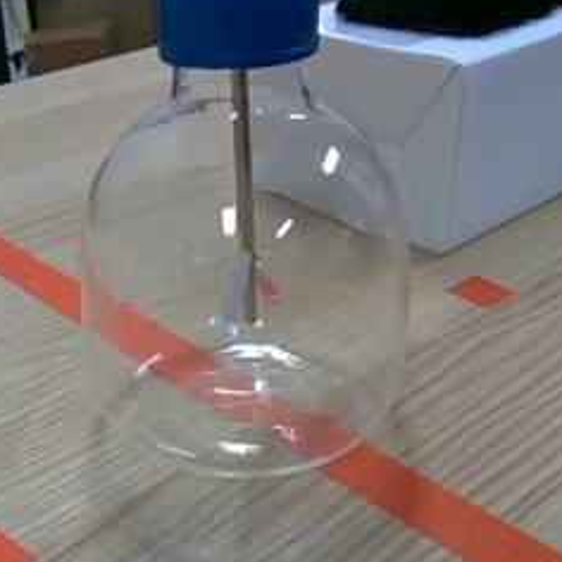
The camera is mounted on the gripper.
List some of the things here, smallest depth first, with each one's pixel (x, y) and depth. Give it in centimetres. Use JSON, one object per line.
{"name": "glass bottle", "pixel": [244, 260], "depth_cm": 22.7}
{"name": "cardboard box", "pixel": [67, 46], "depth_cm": 232.5}

